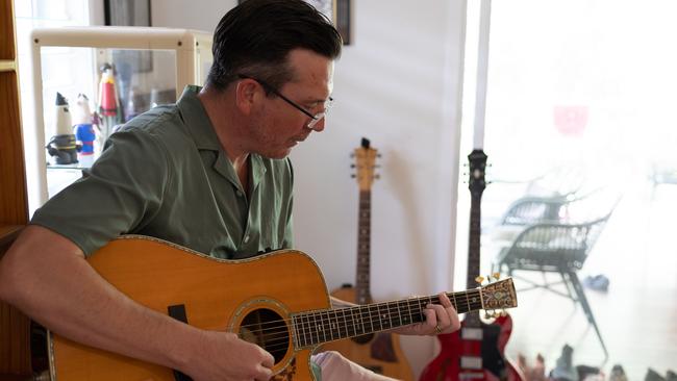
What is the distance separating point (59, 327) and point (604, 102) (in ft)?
7.31

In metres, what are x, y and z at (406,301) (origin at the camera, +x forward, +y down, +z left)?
(1.58, 0.24, -0.15)

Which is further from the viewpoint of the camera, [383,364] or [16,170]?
[383,364]

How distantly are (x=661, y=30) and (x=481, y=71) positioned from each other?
66 centimetres

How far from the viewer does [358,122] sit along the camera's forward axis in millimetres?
2818

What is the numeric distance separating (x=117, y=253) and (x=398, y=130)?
5.51 ft

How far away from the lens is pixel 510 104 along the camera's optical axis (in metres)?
2.84

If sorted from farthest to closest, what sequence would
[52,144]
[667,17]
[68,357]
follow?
1. [667,17]
2. [52,144]
3. [68,357]

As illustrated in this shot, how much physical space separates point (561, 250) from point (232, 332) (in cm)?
185

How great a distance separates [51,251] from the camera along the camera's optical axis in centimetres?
118

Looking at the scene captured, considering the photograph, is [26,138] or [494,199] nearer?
[26,138]

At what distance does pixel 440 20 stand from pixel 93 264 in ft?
5.96

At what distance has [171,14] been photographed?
9.44ft

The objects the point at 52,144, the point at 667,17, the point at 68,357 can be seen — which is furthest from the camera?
the point at 667,17

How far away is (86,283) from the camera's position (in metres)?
1.20

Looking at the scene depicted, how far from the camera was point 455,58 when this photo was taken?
2.71 metres

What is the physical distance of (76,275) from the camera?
1.19 m

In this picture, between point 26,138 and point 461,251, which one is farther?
point 461,251

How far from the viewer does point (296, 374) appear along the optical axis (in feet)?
4.76

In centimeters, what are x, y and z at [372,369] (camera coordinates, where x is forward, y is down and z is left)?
(275, 67, -13)

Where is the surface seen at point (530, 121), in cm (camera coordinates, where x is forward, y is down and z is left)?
(284, -27, -75)

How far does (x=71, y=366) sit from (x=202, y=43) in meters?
1.09

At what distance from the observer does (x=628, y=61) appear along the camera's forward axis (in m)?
2.73
